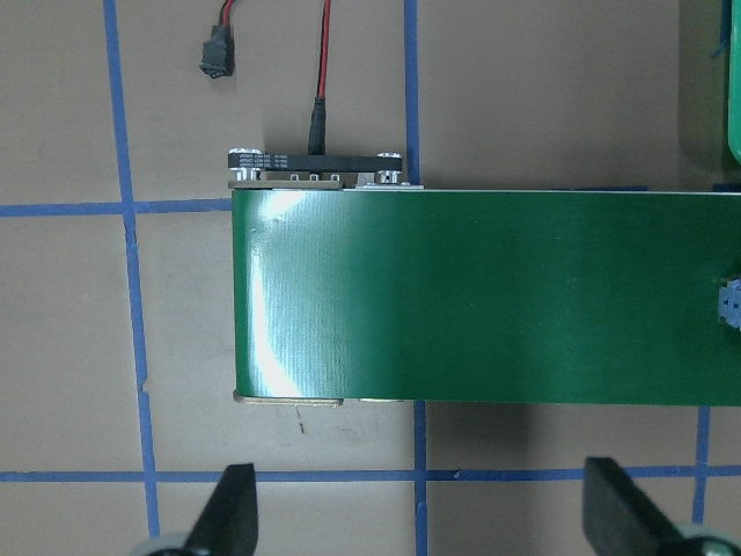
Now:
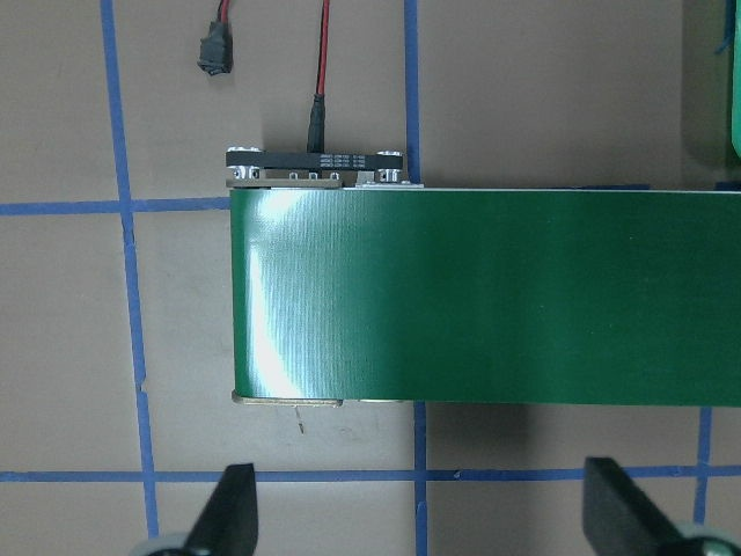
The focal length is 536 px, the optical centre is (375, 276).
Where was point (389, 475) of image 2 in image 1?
[389, 475]
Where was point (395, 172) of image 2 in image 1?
[395, 173]
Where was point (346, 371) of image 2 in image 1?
[347, 371]
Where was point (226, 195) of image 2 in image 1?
[228, 196]
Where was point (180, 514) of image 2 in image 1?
[180, 514]
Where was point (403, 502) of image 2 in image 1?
[403, 502]
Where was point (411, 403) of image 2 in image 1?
[411, 403]
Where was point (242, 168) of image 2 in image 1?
[244, 170]
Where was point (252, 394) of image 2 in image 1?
[254, 393]
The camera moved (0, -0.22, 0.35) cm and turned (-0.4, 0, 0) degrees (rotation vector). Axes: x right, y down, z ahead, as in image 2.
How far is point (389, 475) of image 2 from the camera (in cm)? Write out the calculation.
In image 1: (389, 475)
Lens distortion: small
Without the rotation = (389, 475) rotated by (0.4, 0, 0) degrees = (389, 471)
Disparity in y = 471 - 475 = -4 px, too small to triangulate
Depth ≈ 46.9 cm
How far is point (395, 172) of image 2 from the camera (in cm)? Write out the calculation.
In image 1: (395, 173)
Lens distortion: small
Without the rotation = (395, 173) rotated by (0.4, 0, 0) degrees = (395, 169)
Disparity in y = 169 - 172 = -3 px, too small to triangulate
Depth ≈ 39.2 cm
